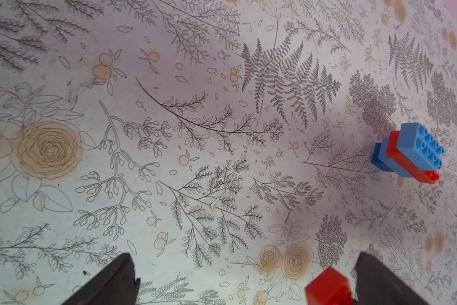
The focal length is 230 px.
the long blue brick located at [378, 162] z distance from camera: 34.2 cm
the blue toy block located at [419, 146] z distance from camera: 26.5 cm
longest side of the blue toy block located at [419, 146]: 6.9 cm
